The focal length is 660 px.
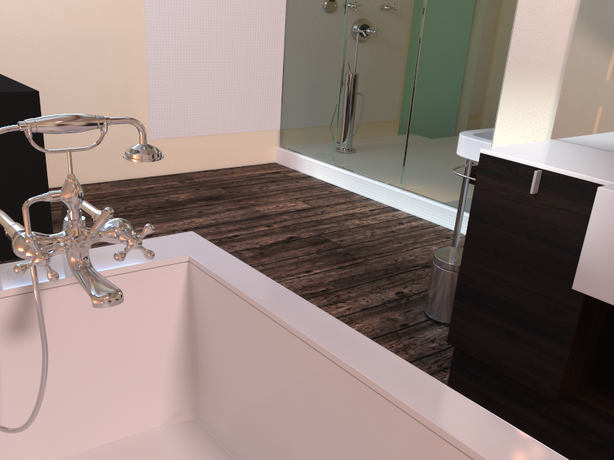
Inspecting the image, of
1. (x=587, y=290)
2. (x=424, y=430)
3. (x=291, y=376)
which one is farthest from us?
(x=587, y=290)

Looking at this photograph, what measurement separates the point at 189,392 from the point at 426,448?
734 millimetres

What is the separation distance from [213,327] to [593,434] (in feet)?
3.63

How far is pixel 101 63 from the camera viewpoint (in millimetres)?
4177

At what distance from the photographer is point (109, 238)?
1213 mm

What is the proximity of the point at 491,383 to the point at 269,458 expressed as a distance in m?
0.97

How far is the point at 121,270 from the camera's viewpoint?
1435 millimetres

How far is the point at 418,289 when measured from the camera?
303cm

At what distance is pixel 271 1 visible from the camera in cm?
476

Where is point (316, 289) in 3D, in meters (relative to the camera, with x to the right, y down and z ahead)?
(0.04, 0.27, 2.98)

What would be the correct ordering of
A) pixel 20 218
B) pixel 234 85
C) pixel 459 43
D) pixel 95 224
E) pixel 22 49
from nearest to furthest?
pixel 95 224 < pixel 20 218 < pixel 459 43 < pixel 22 49 < pixel 234 85

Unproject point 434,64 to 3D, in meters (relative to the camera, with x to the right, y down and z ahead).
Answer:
(0.73, -0.95, 3.81)

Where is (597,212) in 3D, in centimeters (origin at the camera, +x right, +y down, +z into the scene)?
(68, -4, 154)

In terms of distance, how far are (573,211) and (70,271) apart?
4.00 feet

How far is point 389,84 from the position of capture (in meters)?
4.12

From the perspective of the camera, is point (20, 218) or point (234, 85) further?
point (234, 85)

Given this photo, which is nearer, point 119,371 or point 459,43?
point 119,371

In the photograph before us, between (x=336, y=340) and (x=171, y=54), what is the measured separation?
144 inches

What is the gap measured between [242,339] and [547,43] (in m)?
1.39

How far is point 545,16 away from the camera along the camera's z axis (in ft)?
6.79

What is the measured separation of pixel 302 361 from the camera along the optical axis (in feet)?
3.98

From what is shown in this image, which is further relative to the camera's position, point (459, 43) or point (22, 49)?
point (22, 49)

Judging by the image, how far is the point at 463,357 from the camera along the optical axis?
2.13 meters
